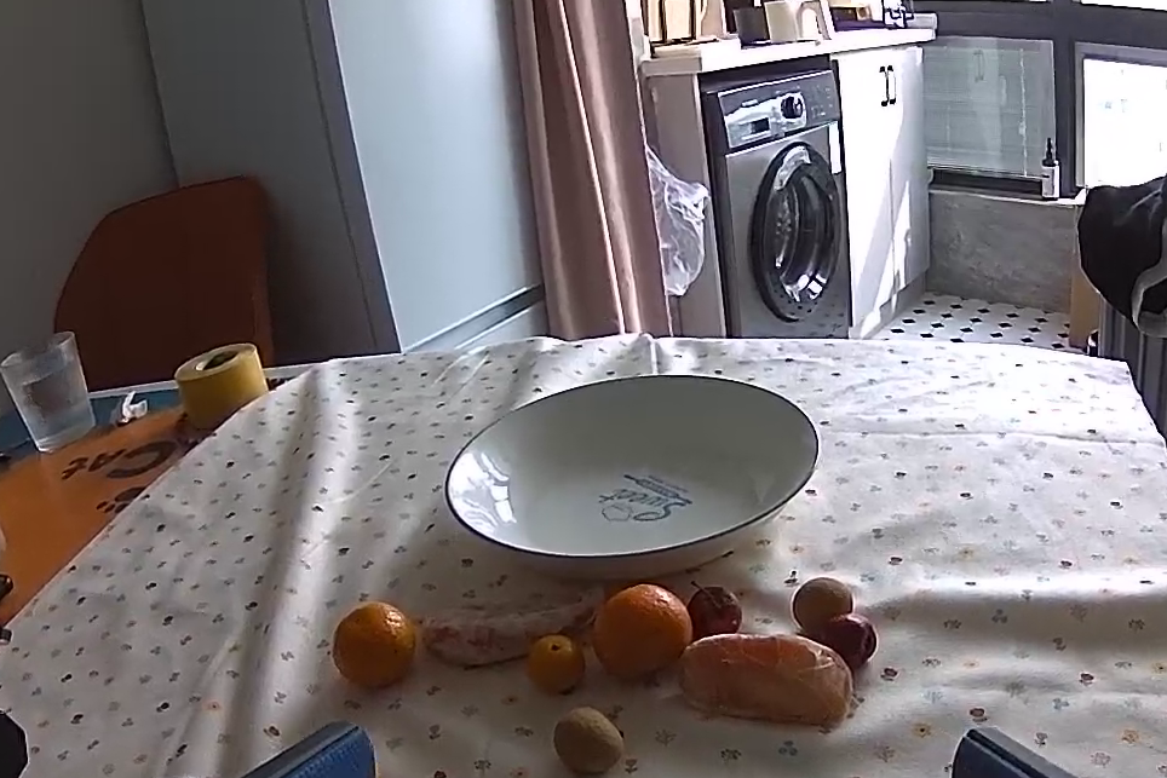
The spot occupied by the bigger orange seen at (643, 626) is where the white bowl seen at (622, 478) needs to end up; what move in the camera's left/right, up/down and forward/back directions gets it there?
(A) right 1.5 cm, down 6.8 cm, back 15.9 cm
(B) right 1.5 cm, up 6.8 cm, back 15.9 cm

A

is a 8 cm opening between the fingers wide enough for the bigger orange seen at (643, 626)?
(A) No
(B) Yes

B

